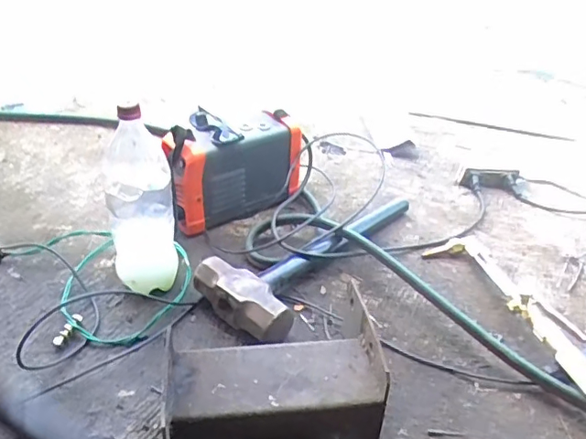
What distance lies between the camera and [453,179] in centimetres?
114.4

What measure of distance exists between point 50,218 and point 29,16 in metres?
0.779

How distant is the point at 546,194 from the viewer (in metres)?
1.087

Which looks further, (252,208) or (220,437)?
(252,208)

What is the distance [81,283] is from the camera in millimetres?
821

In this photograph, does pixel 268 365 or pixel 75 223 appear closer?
pixel 268 365

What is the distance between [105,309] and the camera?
0.794 metres

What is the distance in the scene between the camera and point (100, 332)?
0.765 metres

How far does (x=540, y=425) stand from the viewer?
0.656m

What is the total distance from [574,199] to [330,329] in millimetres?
607

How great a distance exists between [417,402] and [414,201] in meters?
0.457

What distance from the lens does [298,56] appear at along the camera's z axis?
47.41 inches

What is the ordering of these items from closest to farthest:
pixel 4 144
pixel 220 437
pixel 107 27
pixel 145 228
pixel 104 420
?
pixel 220 437
pixel 104 420
pixel 145 228
pixel 4 144
pixel 107 27

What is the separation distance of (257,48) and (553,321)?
2.795 feet

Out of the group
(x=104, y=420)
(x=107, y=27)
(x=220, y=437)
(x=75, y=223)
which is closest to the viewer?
(x=220, y=437)

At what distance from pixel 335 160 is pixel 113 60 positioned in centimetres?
73.1

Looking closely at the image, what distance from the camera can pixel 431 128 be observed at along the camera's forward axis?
1.391 metres

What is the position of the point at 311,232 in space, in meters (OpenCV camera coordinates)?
(0.034, 0.024, 0.989)

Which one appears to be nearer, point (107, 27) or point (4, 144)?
point (4, 144)

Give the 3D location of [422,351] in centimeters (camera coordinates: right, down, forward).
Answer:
(18.1, 18.4, 76.0)

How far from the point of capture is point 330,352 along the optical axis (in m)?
0.641

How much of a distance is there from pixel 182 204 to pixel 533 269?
0.591 m

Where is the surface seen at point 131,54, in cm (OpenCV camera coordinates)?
(-43.3, -44.2, 145.9)
